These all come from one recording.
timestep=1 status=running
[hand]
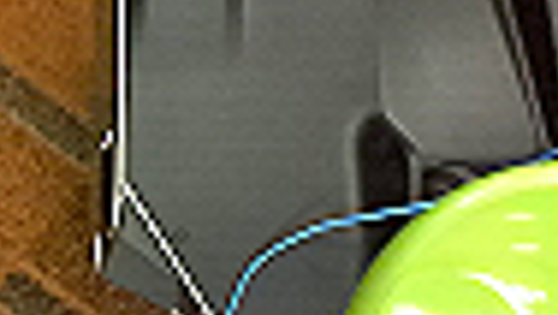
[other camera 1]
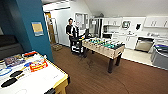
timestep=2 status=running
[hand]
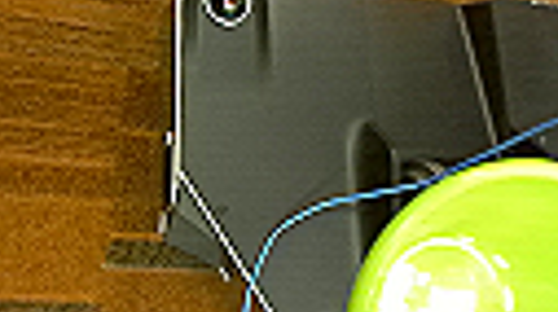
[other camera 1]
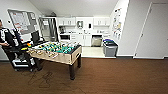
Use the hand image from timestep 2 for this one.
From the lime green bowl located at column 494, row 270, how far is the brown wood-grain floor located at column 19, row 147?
0.737m
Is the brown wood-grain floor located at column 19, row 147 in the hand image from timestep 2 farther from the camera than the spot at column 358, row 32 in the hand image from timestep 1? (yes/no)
yes
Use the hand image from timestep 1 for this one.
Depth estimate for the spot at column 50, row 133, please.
0.665m
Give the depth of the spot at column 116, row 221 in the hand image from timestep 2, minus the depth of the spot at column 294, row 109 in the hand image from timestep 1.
0.217m
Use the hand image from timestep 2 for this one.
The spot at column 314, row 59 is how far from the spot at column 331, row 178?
0.143m
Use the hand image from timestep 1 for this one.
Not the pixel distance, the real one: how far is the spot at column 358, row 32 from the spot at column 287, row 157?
0.136m
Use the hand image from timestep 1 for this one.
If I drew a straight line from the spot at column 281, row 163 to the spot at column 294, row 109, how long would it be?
0.050m
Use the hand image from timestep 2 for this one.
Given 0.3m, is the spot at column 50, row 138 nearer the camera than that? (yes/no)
no
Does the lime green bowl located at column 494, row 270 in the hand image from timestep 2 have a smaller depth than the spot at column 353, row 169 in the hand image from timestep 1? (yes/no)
yes
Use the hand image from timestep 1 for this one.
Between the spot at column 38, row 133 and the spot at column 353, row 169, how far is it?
0.426m
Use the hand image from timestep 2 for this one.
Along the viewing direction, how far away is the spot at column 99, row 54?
0.656m
